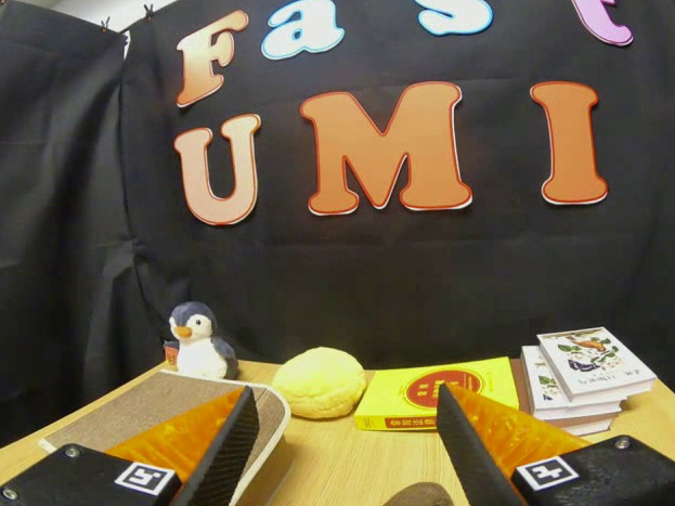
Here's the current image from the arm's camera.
> Is the plush penguin at [199, 342] less than 1000 mm away from where the picture was taken?
[A] Yes
[B] No
[A] Yes
> Roughly how far is the round bun at [320, 383] from point [558, 224] in the actual scene?
[A] 607 mm
[B] 1050 mm
[A] 607 mm
> quick q: the table at [338, 492] farther from cam than the flat book at [427, 392]?
[A] No
[B] Yes
[A] No
